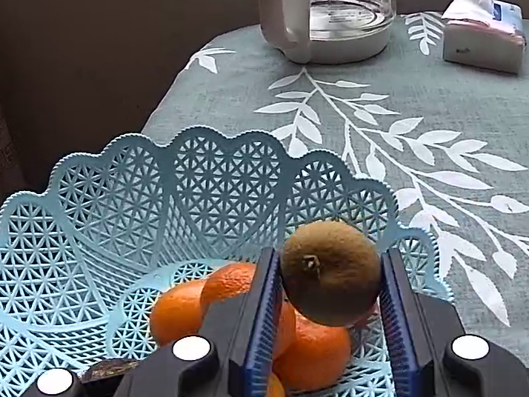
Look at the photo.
Turning the picture a quarter turn clockwise, is the brown kiwi then above or below the tissue pack?
a: above b: below
Answer: a: above
Should I advise someone starting from the tissue pack to search to the left in the image for the brown kiwi?
a: yes b: no
Answer: a: yes
If pixel rows were numbered from the bottom of the photo upward, which of the tissue pack or the brown kiwi would sit on a lower-numbered row?
a: the tissue pack b: the brown kiwi
Answer: b: the brown kiwi
Compared with the spot now at the image centre, does the light blue lattice basket seen at (x=125, y=212) slip out of the picture later or earlier when the camera turns right?
a: later b: earlier
Answer: b: earlier
If paint floods the photo upward from the bottom, does the brown kiwi stay clear of it longer than the tissue pack?
a: no b: yes
Answer: a: no
Using a heat-style depth colormap where near is light and far is dark, would the tissue pack or the brown kiwi be the lighter patch? Choose the brown kiwi or the tissue pack.
a: the tissue pack b: the brown kiwi
Answer: b: the brown kiwi
